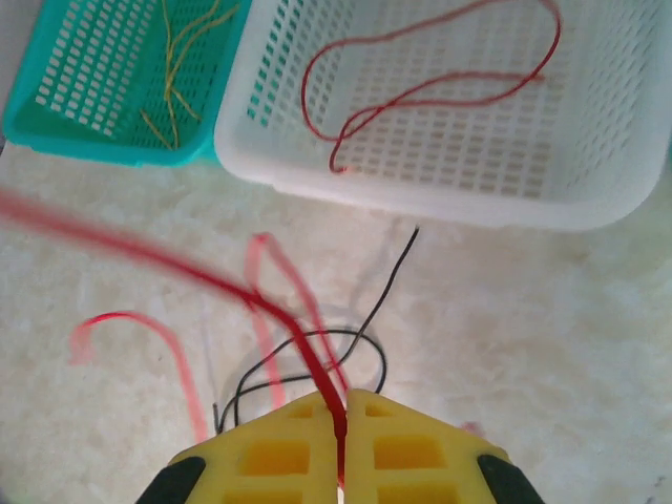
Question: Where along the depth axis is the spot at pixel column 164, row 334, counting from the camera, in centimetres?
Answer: 40.6

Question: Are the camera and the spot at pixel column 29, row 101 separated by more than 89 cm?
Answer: no

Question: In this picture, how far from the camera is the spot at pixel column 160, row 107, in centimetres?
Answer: 46.8

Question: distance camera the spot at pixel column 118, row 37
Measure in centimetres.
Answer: 46.1

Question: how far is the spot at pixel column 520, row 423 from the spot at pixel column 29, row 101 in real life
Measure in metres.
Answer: 0.521

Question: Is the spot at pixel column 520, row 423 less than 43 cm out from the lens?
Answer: yes

